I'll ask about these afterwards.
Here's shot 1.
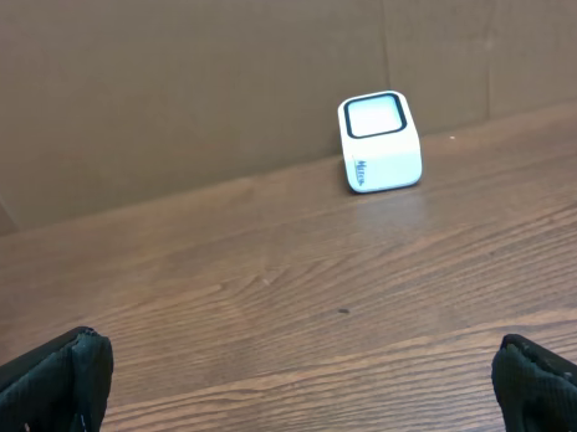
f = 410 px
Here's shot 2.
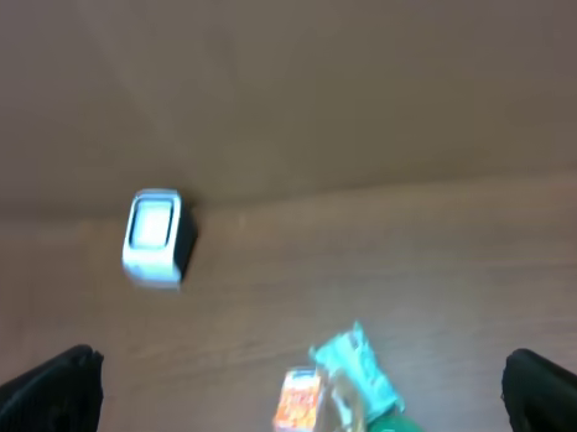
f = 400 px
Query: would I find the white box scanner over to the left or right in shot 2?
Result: left
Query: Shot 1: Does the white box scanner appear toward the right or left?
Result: right
